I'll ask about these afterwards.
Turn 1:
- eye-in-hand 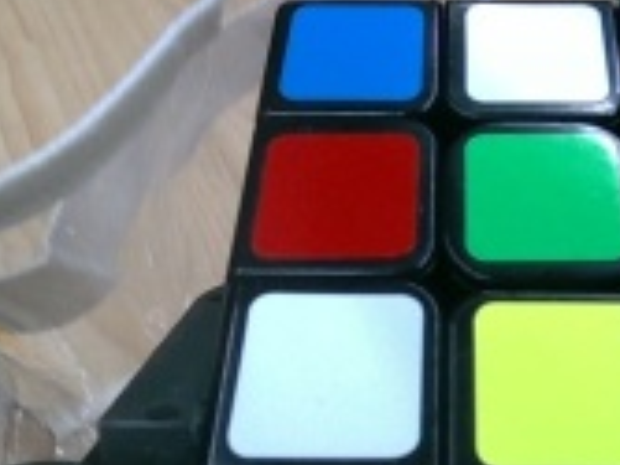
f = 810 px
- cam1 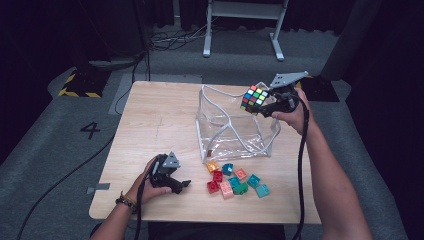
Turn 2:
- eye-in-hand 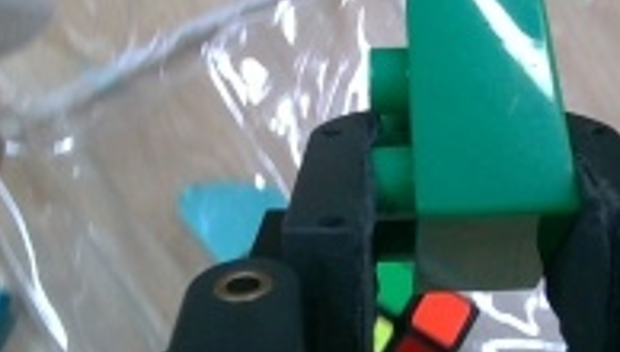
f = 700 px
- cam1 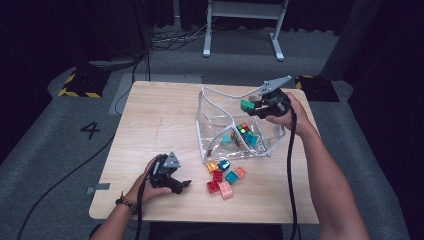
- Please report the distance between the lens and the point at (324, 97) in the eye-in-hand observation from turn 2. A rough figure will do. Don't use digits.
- Three hundred four millimetres
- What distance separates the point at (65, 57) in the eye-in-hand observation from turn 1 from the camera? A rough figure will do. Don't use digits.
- Four hundred seventy-four millimetres
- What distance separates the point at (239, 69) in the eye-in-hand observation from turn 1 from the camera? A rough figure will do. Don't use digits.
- Two hundred forty-four millimetres
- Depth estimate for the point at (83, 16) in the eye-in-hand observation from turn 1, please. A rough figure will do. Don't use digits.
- Four hundred ninety-seven millimetres
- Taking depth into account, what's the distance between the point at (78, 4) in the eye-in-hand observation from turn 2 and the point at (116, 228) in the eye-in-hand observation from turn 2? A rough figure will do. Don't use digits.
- One hundred eight millimetres
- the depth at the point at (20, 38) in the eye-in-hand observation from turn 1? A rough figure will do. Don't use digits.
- Four hundred eighty-five millimetres
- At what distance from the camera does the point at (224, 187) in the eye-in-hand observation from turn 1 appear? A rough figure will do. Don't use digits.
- Four hundred eleven millimetres
